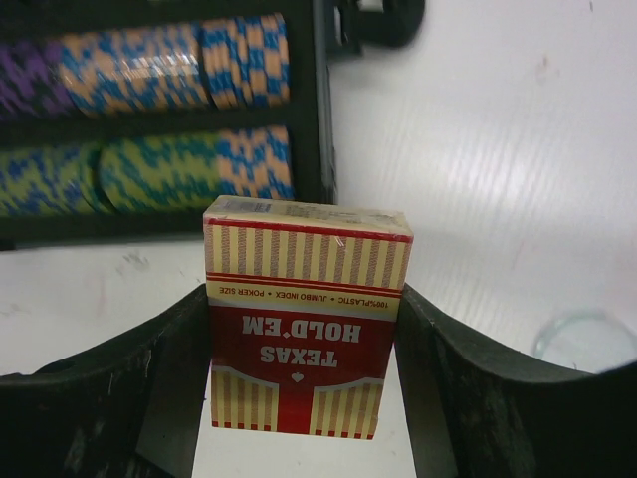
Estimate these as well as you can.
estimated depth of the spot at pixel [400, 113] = 24.0 cm.
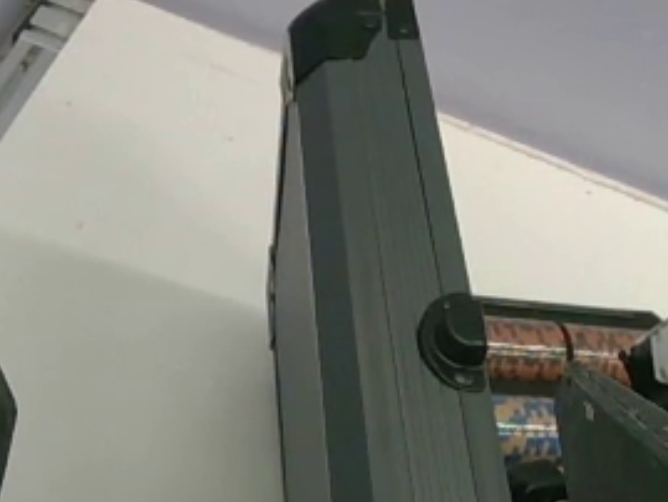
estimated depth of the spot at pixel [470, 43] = 69.5 cm.
